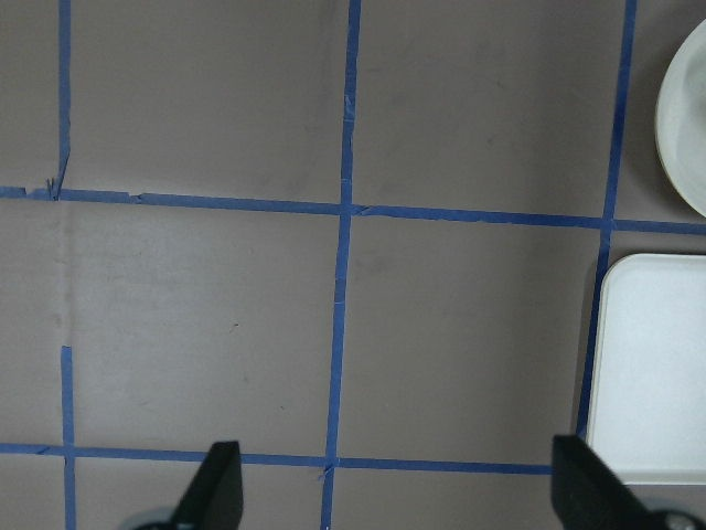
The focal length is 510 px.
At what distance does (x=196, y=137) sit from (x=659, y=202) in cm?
41.8

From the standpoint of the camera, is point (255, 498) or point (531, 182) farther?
point (255, 498)

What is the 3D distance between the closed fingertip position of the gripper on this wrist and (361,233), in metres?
0.314

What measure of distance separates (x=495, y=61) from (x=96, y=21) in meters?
0.341

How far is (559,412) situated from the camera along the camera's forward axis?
0.491 meters

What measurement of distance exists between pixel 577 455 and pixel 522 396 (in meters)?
0.379

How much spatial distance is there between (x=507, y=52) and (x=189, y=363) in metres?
0.398

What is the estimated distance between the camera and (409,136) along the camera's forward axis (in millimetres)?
452

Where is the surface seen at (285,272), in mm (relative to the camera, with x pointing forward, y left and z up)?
(465, 64, -6)

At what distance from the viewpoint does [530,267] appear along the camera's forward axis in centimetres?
47.1

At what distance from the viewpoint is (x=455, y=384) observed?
0.485 m

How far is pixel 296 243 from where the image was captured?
18.19 inches

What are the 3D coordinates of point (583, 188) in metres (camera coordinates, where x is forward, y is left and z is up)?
(0.462, -0.205, 0.069)

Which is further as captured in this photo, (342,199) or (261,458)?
(261,458)

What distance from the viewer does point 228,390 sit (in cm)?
47.9

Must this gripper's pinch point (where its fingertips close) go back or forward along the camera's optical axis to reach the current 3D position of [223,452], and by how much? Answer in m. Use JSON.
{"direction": "back", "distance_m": 0.021}

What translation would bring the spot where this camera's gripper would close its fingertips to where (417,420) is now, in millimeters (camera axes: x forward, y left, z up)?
(328, -47, -90)

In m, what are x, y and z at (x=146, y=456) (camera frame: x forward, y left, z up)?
(0.486, 0.198, -0.182)

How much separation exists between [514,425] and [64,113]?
0.496 m

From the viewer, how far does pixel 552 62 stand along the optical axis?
1.462ft

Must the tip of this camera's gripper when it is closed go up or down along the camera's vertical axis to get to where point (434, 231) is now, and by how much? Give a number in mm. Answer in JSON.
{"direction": "up", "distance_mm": 88}

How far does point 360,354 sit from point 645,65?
361 millimetres

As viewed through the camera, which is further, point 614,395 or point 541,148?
point 614,395

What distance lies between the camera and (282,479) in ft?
1.619

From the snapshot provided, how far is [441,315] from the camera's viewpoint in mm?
475
